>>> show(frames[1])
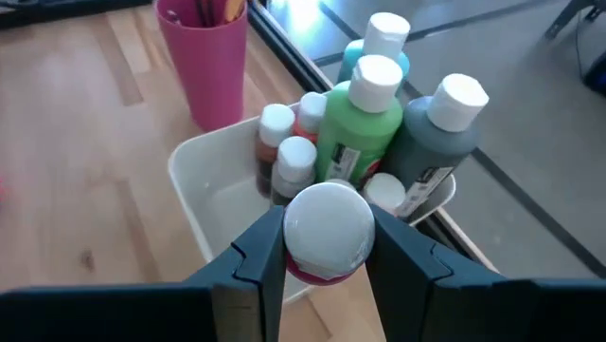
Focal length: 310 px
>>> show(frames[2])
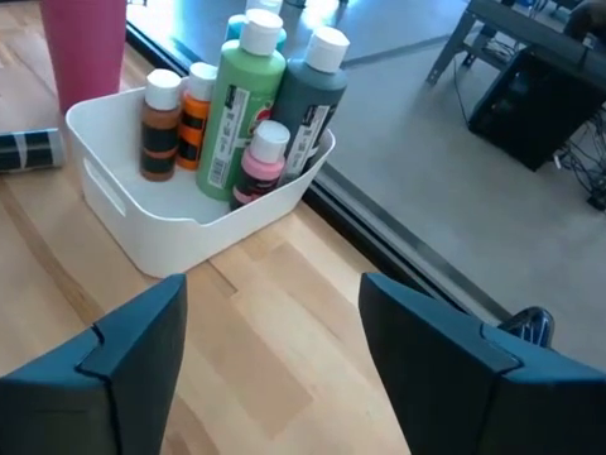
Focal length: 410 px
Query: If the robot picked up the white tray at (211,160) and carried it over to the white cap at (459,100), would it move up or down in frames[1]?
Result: Up.
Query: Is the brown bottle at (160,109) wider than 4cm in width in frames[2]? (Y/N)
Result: N.
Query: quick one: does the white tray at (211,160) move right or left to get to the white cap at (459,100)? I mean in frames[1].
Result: Right.
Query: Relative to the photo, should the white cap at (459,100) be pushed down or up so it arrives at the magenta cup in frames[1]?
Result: Up.
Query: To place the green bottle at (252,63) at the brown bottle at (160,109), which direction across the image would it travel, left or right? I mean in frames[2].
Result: Left.
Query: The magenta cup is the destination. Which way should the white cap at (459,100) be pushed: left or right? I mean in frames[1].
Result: Left.
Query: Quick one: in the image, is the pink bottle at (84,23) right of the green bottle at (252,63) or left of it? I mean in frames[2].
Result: Left.
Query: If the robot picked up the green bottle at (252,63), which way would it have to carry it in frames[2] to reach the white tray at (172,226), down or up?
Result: Down.
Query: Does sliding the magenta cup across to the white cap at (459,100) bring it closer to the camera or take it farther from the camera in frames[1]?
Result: Closer.
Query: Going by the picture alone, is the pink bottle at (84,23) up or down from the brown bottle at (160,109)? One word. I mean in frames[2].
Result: Up.
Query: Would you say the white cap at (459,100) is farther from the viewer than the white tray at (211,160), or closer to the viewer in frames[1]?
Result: Closer.
